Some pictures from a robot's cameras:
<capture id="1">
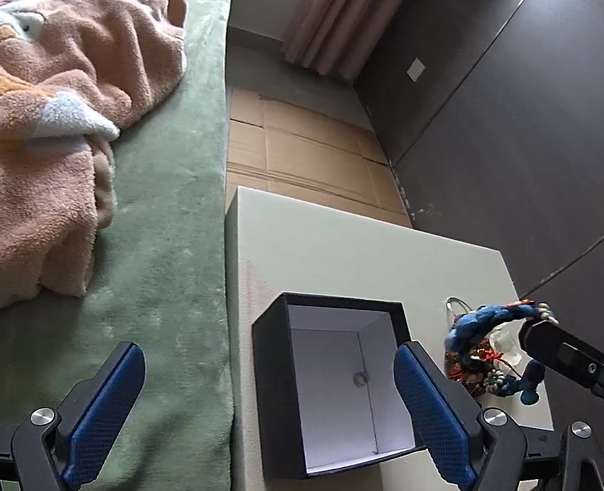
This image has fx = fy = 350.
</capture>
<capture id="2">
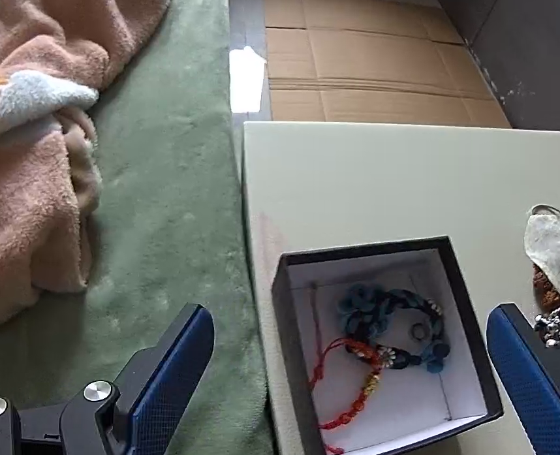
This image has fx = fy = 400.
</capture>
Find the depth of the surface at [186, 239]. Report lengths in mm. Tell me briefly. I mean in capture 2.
Around 270 mm.
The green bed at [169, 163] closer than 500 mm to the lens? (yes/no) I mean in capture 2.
Yes.
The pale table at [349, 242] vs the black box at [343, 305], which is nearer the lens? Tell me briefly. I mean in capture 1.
The black box sits closer.
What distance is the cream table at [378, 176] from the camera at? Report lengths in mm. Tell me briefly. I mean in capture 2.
Looks like 310 mm.
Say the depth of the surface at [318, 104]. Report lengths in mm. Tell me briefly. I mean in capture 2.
940 mm, roughly.
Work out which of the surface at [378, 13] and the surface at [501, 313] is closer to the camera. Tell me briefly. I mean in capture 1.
The nearer one is the surface at [501, 313].
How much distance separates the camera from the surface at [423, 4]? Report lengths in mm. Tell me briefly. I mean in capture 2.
Estimated at 1246 mm.
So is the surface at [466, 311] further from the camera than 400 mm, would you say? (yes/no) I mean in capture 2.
No.
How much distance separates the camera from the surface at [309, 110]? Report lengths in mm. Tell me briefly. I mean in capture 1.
The depth is 1380 mm.
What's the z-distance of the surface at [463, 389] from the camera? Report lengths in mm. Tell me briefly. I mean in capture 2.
Around 211 mm.
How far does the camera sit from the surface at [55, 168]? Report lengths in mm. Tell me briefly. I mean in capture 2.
About 227 mm from the camera.
